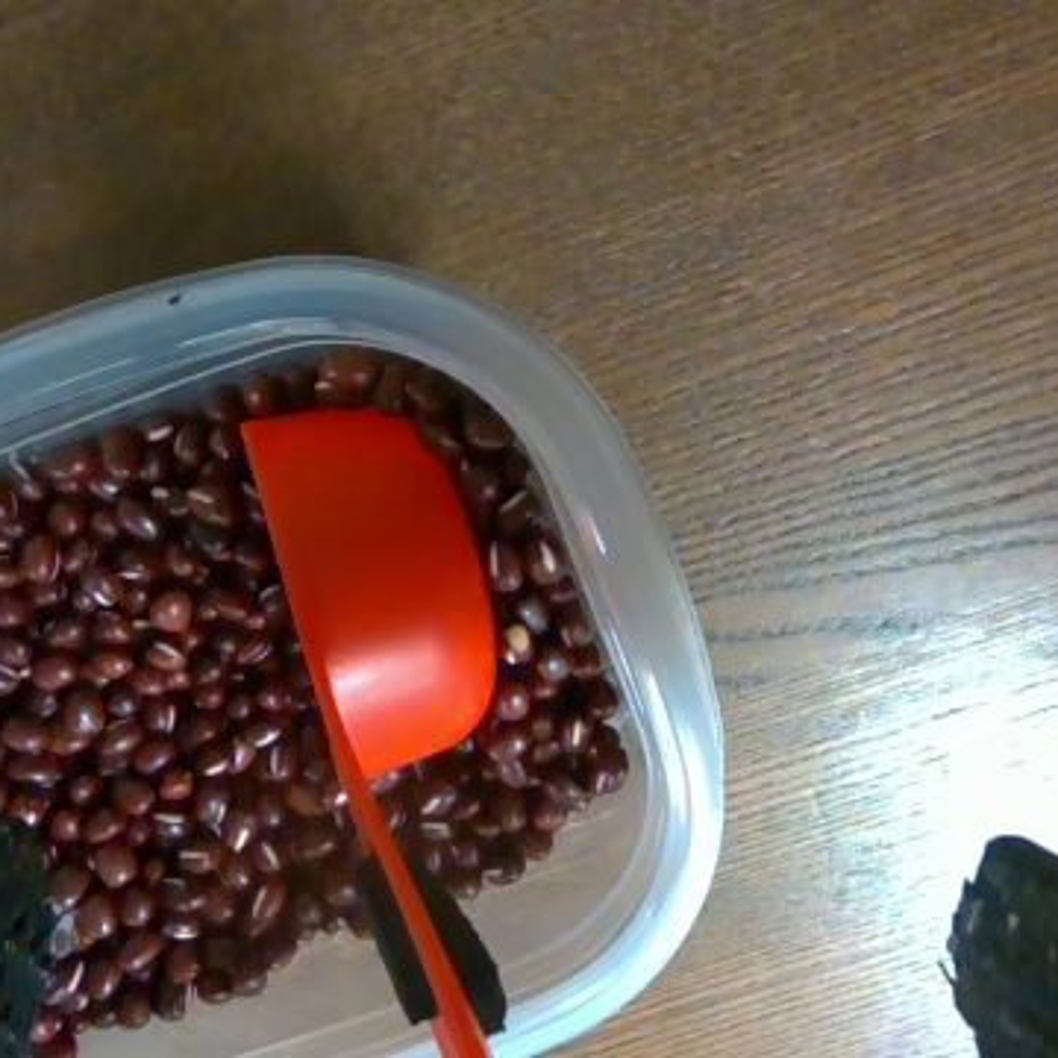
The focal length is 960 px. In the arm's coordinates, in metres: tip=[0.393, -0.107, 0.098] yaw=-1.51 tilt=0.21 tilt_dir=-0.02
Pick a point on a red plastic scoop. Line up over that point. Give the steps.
Red plastic scoop: pixel (371, 539)
Spot straight below the gripper: (512, 667)
Error right in the picture ≈ -0.021 m
Error up in the picture ≈ 0.022 m
Picture right, in the arm's axes = (cos(yaw), sin(yaw)) = (cos(-1.51), sin(-1.51)) = (0.061, -0.998)
Picture up, in the arm's axes = (-sin(yaw), cos(yaw)) = (0.998, 0.061)
Move = error right · picture right + error up · picture up = -0.021 · (0.061, -0.998) + 0.022 · (0.998, 0.061) = (0.021, 0.022) m
Target = tip + move = (0.393, -0.107) + (0.021, 0.022) = (0.414, -0.085) m
Distance to move = √(0.021² + 0.022²) = 0.030 m
Already lined up (within 0.02 m)? 0.030 ≥ 0.02, so no
